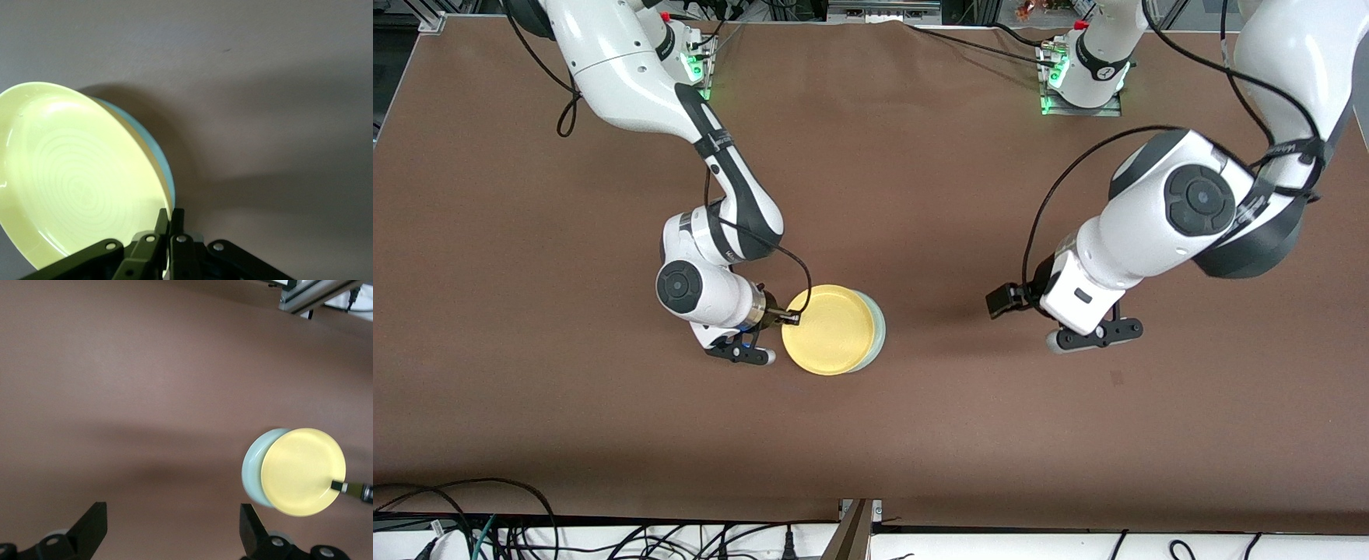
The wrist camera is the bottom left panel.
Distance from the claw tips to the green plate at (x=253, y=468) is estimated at 32.2 cm.
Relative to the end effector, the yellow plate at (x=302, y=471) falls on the right.
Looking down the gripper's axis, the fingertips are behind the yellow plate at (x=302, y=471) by 27.9 cm.
